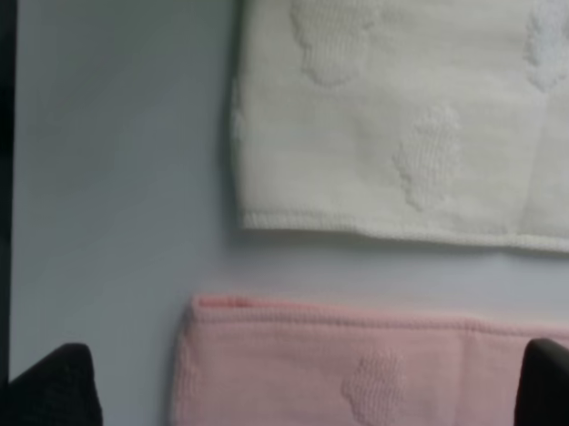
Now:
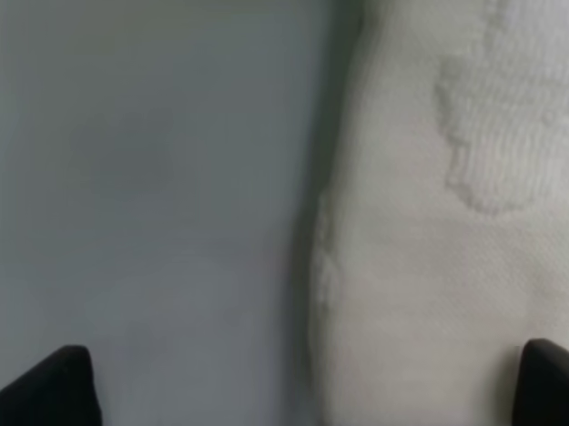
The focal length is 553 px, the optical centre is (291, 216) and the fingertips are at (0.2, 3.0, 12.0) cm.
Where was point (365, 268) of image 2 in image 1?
[259, 117]
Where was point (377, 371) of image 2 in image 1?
[270, 177]
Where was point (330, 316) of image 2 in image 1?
[241, 145]
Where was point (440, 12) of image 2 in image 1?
out of view
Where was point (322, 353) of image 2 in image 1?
[238, 168]
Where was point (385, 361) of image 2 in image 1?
[274, 171]
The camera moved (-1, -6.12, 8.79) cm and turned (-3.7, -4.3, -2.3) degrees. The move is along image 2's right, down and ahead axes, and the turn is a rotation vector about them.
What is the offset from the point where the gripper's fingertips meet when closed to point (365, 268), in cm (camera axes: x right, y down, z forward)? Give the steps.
Same point in image 1: (259, 117)
Lens distortion: small
With the camera's turn undone = (259, 117) rotated by (3.7, 4.3, 2.3) degrees = (305, 79)
Disparity in y = 79 − 268 = -189 px
Pixels from centre = 79 − 216 = -137 px
Depth = (focal length × move down − pixels from centre × move ahead) ÷ disparity = (553 × (-6.12) − (-137) × 8.79) ÷ (-189) = (-3384.36 − (-1204.23)) ÷ (-189) = -2180.13 ÷ (-189) = 11.5 cm
Right of the camera = (x − centre x) × depth ÷ focal length = (365 − 291) × 11.5 ÷ 553 = 1.5 cm
Down from the camera = (y − centre y) × depth ÷ focal length = (268 − 216) × 11.5 ÷ 553 = 1.1 cm
Offset = (right, down, depth) − fingertips = (1.5, 1.1, 11.5) − (0.2, 3.0, 12.0) = (1.3, -1.9, -0.5) cm
Between the fingers? no
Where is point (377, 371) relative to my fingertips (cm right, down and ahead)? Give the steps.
Same point in image 1: (270, 177)
Lens distortion: small
With the camera's turn undone = (270, 177) rotated by (3.7, 4.3, 2.3) degrees = (314, 141)
Disparity in y = 141 − 371 = -230 px
Pixels from centre = 141 − 216 = -75 px
Depth = (focal length × move down − pixels from centre × move ahead) ÷ disparity = (553 × (-6.12) − (-75) × 8.79) ÷ (-230) = (-3384.36 − (-659.25)) ÷ (-230) = -2725.11 ÷ (-230) = 11.8 cm
Right of the camera = (x − centre x) × depth ÷ focal length = (377 − 291) × 11.8 ÷ 553 = 1.8 cm
Down from the camera = (y − centre y) × depth ÷ focal length = (371 − 216) × 11.8 ÷ 553 = 3.3 cm
Offset = (right, down, depth) − fingertips = (1.8, 3.3, 11.8) − (0.2, 3.0, 12.0) = (1.6, 0.3, -0.2) cm
Between the fingers? yes
